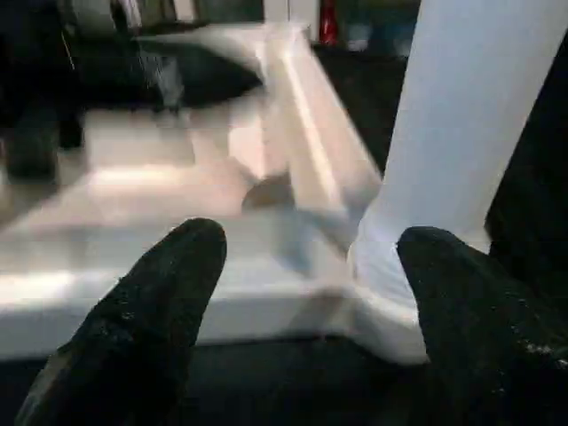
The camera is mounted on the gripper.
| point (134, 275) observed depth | 73 millimetres. |
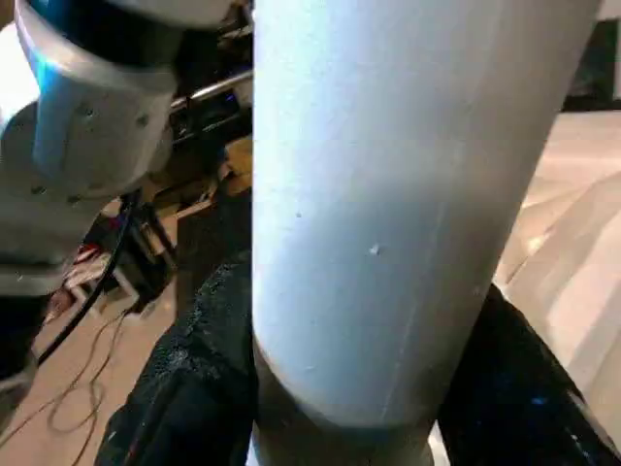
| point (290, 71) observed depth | 48 millimetres. |
